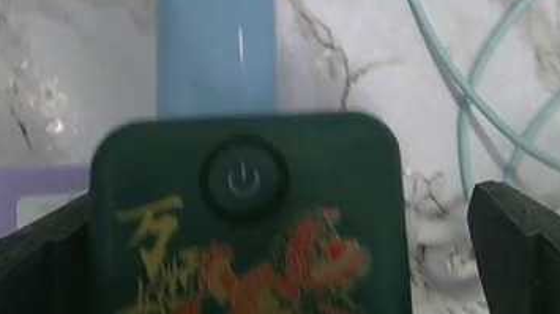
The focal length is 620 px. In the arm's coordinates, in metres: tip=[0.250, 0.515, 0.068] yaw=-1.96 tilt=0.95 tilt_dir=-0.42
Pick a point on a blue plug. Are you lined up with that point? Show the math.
Blue plug: pixel (217, 27)
Where the gripper would land, going straight down: (302, 197)
Offset right in the picture ≈ -0.019 m
Offset up in the picture ≈ 0.038 m
Picture right, in the arm's axes = (cos(yaw), sin(yaw)) = (cos(-1.96), sin(-1.96)) = (-0.379, -0.925)
Picture up, in the arm's axes = (-sin(yaw), cos(yaw)) = (0.925, -0.379)
Move = offset right · picture right + offset up · picture up = -0.019 · (-0.379, -0.925) + 0.038 · (0.925, -0.379) = (0.042, 0.003) m
Target = tip + move = (0.250, 0.515) + (0.042, 0.003) = (0.292, 0.518) m
Distance to move = √(0.042² + 0.003²) = 0.042 m
Lined up (within 0.02 m)? 0.042 ≥ 0.02, so no
